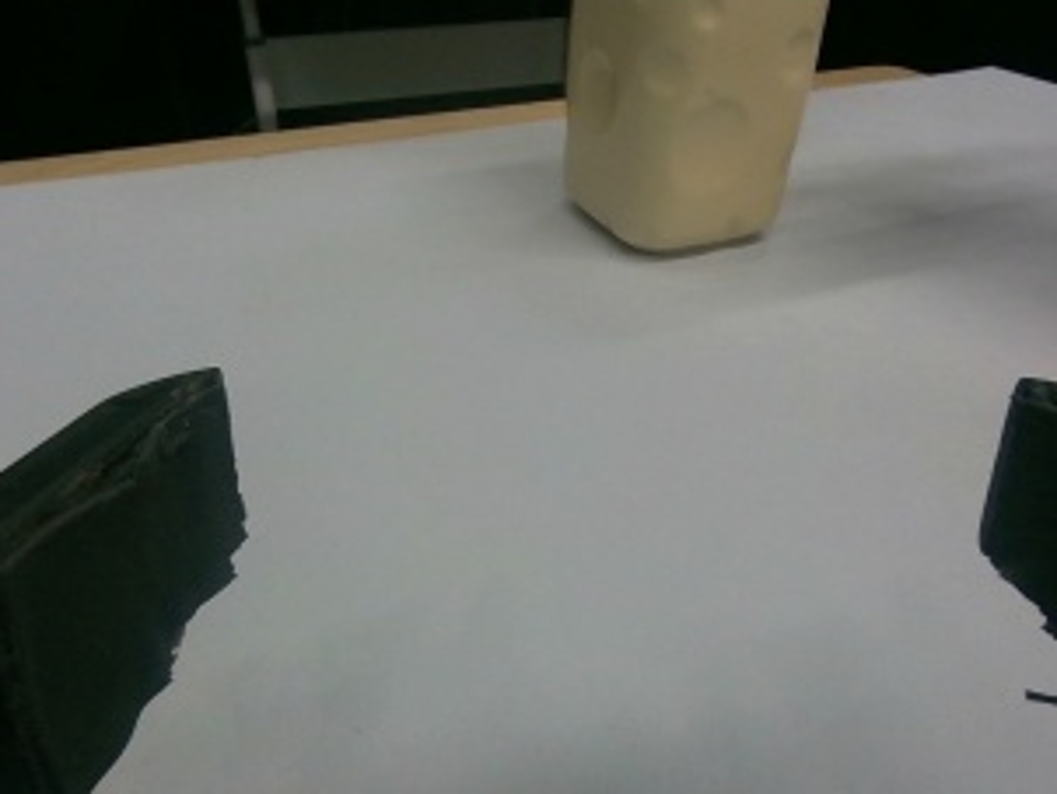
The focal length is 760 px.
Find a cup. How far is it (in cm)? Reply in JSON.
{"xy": [691, 43], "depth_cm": 27.4}
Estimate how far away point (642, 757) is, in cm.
15.3
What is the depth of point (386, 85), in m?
1.740
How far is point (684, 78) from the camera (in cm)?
28.2
